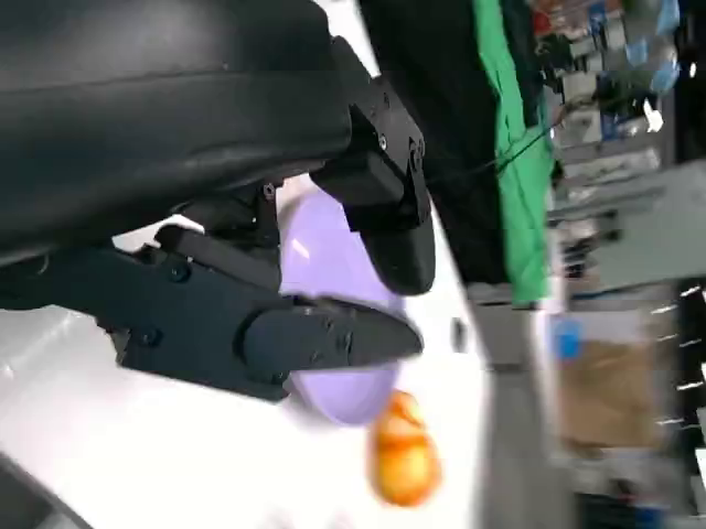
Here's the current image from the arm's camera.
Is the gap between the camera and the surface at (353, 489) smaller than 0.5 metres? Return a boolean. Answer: True
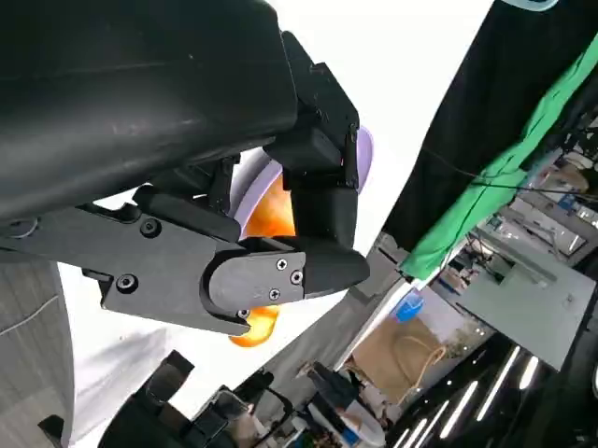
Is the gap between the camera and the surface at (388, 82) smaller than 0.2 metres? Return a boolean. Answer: False
